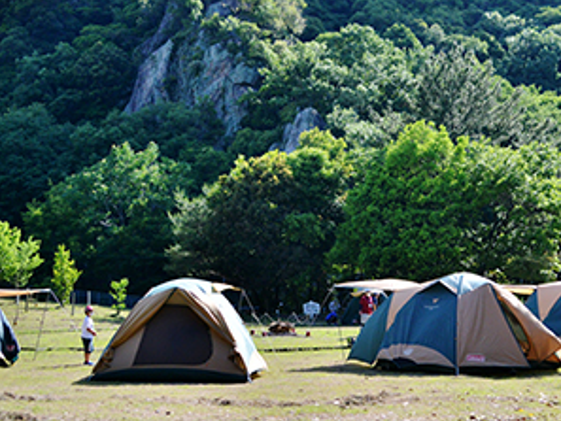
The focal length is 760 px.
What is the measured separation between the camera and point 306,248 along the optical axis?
48045 millimetres

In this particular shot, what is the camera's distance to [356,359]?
18.3 metres

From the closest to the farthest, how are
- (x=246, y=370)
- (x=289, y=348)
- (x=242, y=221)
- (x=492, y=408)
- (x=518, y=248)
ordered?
1. (x=492, y=408)
2. (x=246, y=370)
3. (x=289, y=348)
4. (x=518, y=248)
5. (x=242, y=221)

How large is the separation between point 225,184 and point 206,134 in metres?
32.6

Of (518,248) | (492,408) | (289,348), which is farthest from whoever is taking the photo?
(518,248)

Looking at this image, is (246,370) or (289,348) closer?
(246,370)

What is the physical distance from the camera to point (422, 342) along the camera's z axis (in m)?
16.0

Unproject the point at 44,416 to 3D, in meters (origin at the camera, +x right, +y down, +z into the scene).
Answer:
(-3.39, 3.00, 11.39)

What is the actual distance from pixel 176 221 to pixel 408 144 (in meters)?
20.4

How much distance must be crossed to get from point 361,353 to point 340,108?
52.4m

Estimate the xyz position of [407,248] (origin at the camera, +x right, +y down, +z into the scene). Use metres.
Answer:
(6.58, 1.96, 38.79)

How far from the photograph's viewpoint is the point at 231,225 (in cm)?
4848

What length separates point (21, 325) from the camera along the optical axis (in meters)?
38.0

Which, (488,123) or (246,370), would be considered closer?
(246,370)

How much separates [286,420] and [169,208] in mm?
54038

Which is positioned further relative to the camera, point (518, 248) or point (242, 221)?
point (242, 221)

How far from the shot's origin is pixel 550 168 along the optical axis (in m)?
39.1

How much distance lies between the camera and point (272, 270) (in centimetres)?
4762

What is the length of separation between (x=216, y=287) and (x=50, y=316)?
95.8ft

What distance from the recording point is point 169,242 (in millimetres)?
61436

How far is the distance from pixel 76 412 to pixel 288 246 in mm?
36165

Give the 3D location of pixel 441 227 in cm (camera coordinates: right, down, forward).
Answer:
(824, 86, 3819)

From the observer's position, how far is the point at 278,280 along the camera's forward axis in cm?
4778
